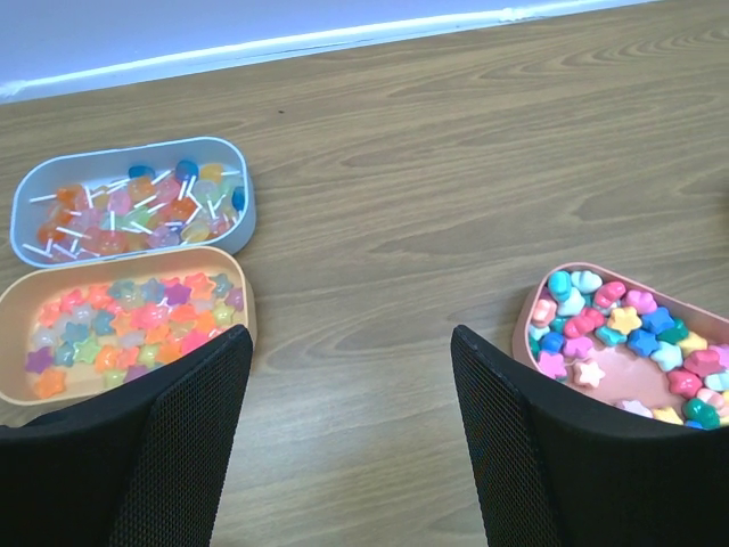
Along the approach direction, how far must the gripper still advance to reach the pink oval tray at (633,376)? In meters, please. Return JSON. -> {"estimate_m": 0.086}
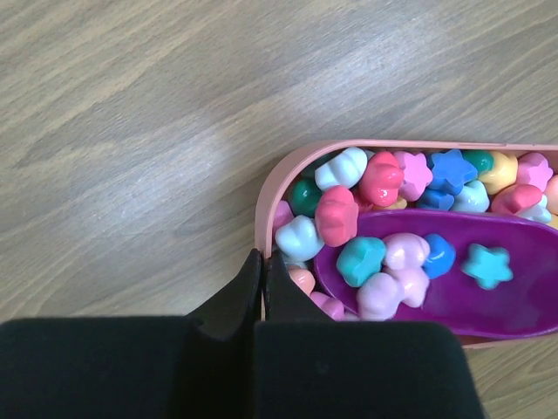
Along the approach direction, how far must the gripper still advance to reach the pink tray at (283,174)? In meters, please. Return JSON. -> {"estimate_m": 0.026}
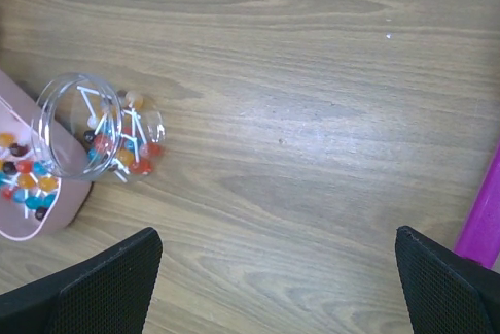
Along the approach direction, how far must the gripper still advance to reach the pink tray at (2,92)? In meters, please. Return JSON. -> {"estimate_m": 0.227}
